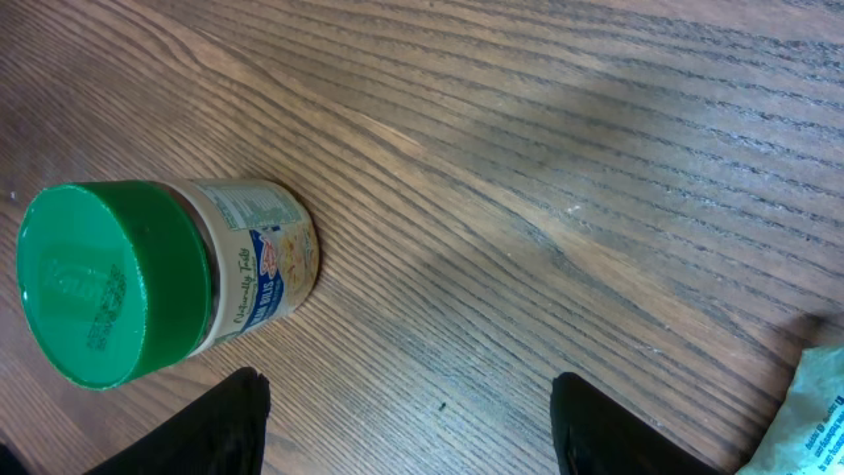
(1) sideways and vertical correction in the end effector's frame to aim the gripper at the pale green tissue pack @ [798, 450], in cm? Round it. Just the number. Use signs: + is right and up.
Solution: (10, -3)
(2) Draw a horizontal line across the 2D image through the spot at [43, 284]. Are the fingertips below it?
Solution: yes
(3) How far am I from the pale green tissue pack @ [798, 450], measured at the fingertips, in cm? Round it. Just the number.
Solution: 11
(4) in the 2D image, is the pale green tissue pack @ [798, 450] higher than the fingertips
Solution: no
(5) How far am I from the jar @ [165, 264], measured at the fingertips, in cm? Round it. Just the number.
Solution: 8
